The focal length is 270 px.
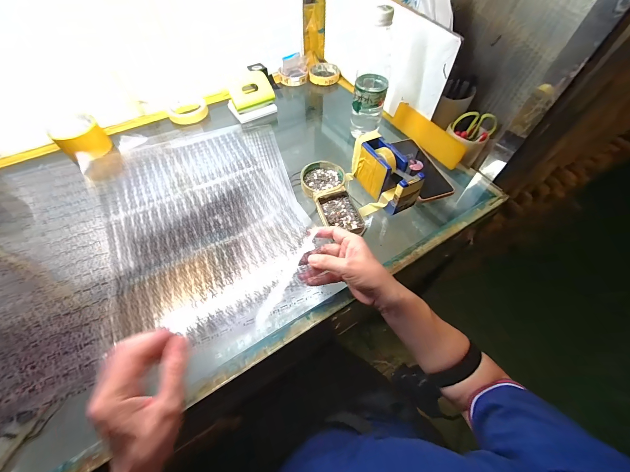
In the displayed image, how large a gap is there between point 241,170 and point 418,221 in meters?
0.460

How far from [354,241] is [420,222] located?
0.403 metres

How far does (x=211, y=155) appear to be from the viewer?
0.570 metres

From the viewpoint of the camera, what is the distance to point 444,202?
702 millimetres

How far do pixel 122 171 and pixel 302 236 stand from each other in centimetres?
42.0

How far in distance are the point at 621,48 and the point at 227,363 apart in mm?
676

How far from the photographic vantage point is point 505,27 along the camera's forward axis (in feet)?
1.631

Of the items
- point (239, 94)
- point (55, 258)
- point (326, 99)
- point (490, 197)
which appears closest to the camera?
point (55, 258)

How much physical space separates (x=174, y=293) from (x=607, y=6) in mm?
666

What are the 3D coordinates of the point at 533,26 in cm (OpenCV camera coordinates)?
(37.5, -35.9, 45.7)

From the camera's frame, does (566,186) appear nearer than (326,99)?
No

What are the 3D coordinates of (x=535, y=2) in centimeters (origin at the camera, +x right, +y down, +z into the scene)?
(36.7, -38.9, 44.4)

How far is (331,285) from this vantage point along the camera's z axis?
0.400 m

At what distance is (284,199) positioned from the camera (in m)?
0.478

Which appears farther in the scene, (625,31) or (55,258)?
(55,258)

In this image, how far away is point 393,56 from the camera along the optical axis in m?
0.587

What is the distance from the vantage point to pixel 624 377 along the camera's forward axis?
3.373 feet

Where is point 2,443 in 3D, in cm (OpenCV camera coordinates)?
(-51.5, 34.3, 43.8)

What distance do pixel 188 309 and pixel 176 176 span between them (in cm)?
29.2

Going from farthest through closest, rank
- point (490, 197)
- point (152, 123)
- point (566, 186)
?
point (566, 186), point (152, 123), point (490, 197)

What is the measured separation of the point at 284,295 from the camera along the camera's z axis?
388 mm

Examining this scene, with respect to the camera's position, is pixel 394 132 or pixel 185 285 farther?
pixel 394 132

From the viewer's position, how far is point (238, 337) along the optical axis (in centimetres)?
36.4
